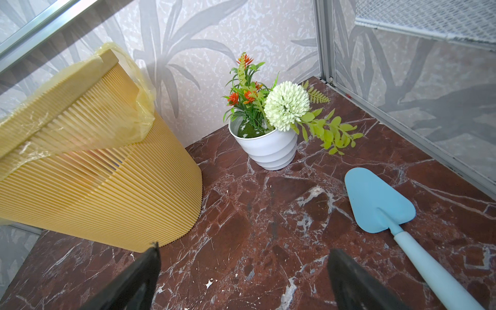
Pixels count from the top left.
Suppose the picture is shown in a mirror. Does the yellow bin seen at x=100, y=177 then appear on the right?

Yes

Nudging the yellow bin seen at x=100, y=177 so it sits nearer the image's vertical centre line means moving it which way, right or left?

Right

